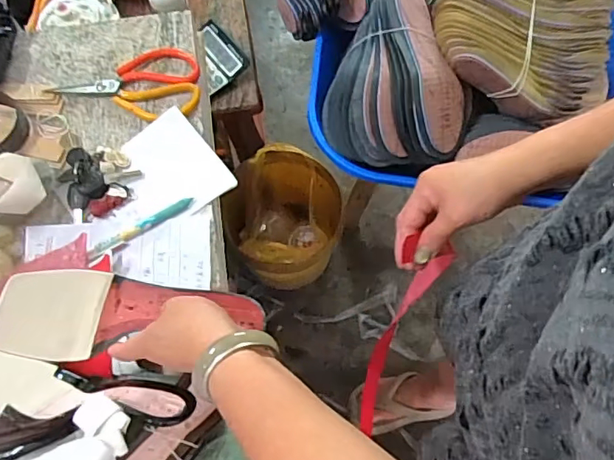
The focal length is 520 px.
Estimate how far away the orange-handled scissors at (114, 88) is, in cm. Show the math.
Opposite edges: (46, 90), (199, 67)
Real size across the line of sight ≈ 19.6 cm
Size in pixels = √((199 − 46)² + (90 − 67)²) = 155 px
Depth = focal length × real size / size in pixels = 520 × 19.6 / 155 = 65.8 cm
